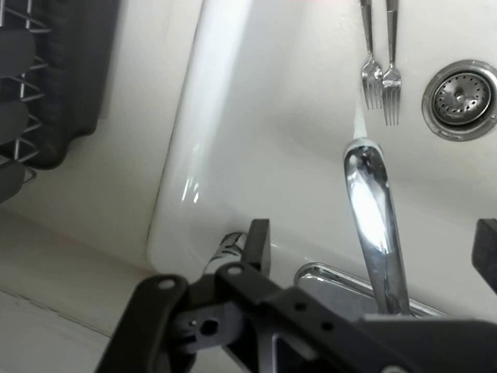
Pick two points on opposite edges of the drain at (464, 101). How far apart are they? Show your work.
True size ≈ 11.5 cm
Opposite edges: (447, 66), (481, 135)
Size in the image = sqrt((481 - 447)^2 + (135 - 66)^2) = 77 px
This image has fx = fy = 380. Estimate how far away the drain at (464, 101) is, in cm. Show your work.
Depth = focal length * true size / size in the image = 380 * 11.5 / 77 = 56.8 cm
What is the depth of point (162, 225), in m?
0.458
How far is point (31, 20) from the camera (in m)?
0.375
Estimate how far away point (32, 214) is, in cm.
49.3
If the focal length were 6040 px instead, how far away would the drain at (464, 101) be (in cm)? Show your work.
Depth = focal length * true size / size in the image = 6040 * 11.5 / 77 = 902.1 cm
